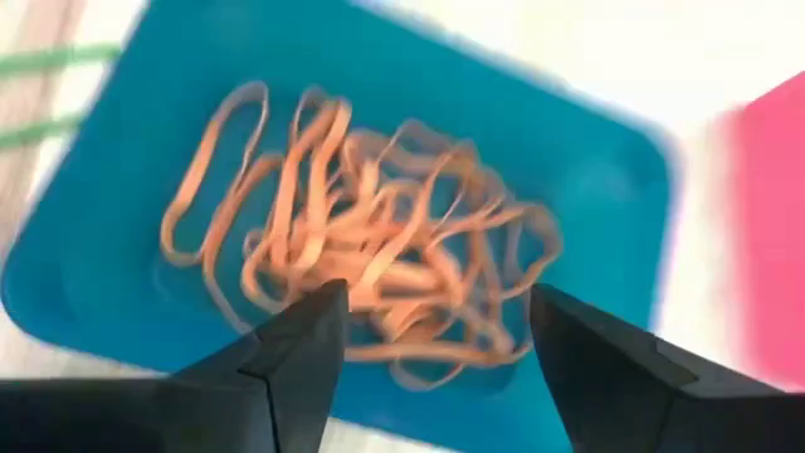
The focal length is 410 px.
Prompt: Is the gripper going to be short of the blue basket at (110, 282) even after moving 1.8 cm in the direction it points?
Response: Yes

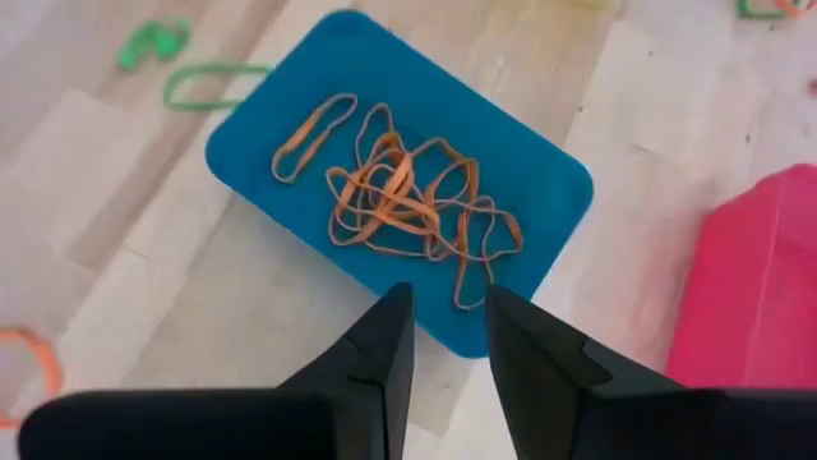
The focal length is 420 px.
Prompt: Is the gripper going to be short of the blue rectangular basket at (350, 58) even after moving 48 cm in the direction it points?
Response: No

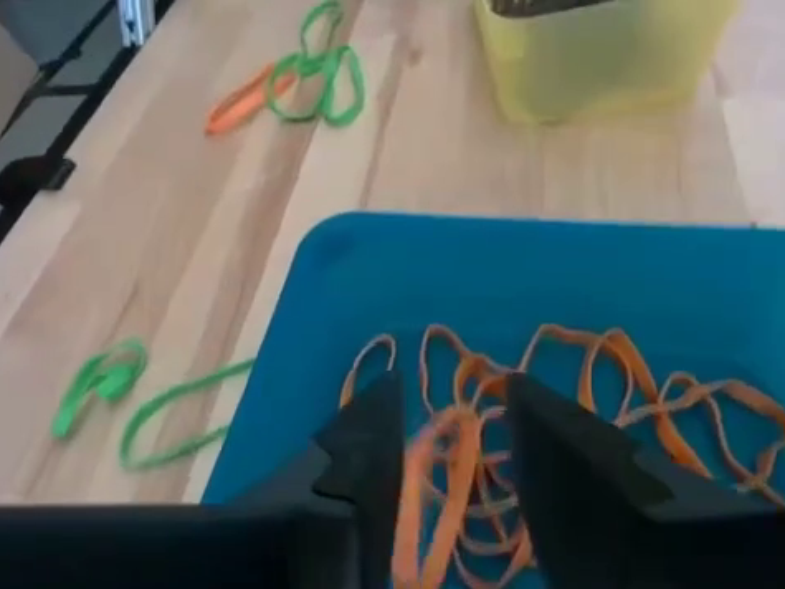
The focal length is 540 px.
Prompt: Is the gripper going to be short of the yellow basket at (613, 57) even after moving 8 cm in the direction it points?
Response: Yes

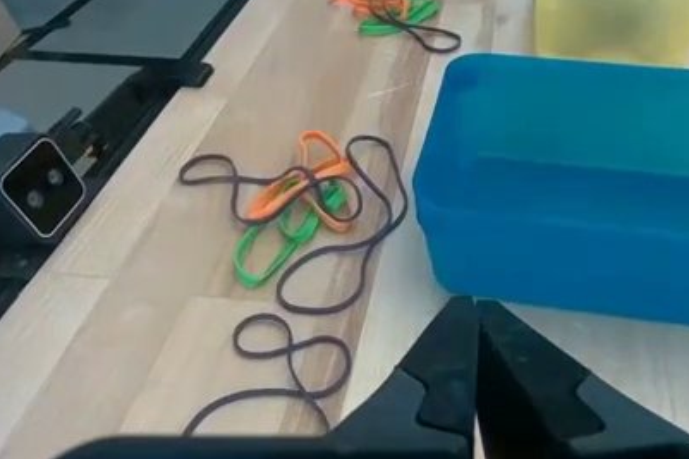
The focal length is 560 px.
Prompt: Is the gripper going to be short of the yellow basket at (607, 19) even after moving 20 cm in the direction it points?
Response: Yes

